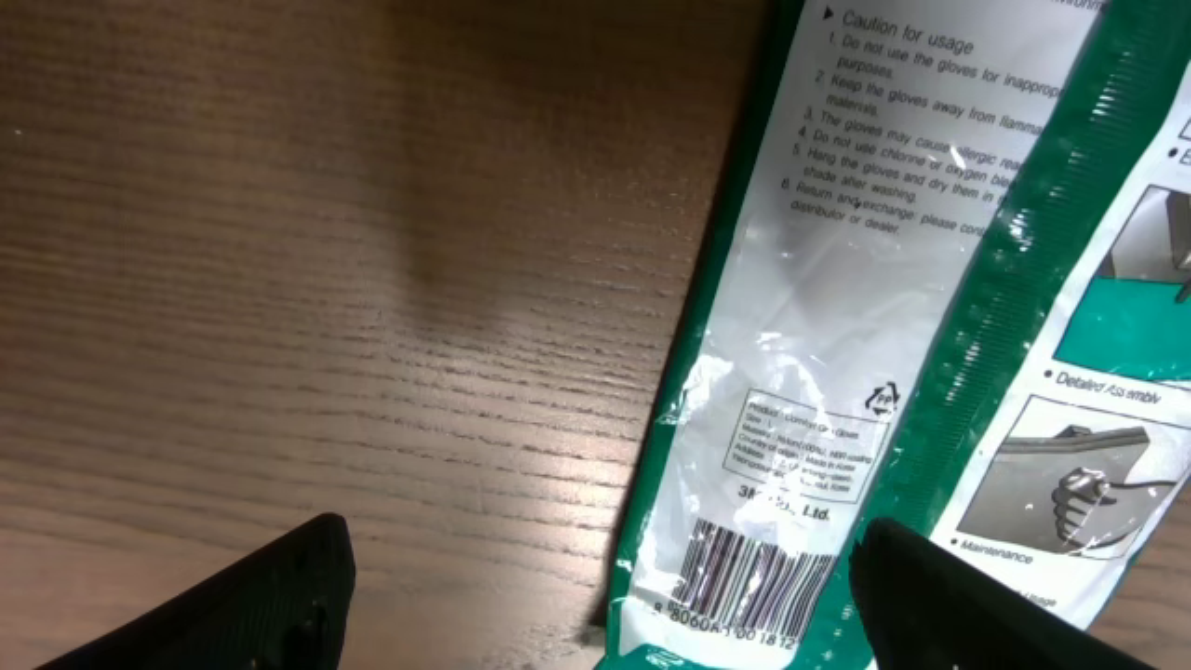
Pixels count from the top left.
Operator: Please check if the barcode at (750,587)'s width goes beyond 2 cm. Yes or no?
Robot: yes
